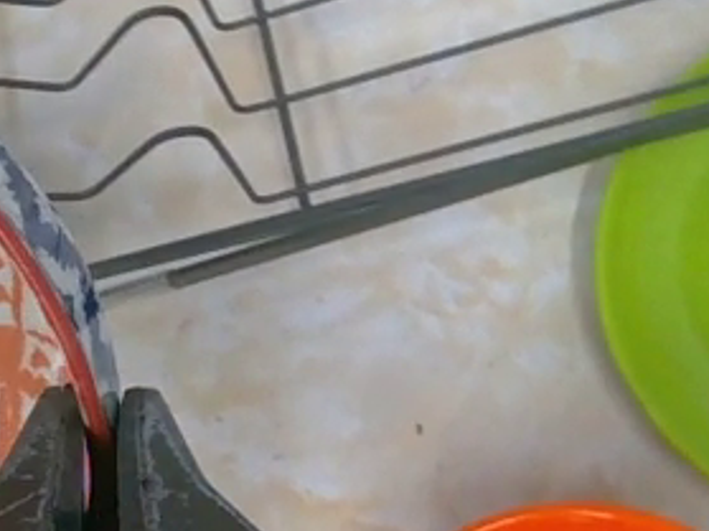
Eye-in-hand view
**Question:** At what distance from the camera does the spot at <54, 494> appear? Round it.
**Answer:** About 10 centimetres.

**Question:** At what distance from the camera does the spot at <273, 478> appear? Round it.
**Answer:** About 34 centimetres.

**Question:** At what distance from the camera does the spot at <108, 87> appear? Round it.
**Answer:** About 38 centimetres.

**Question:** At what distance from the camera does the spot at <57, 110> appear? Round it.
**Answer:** About 38 centimetres.

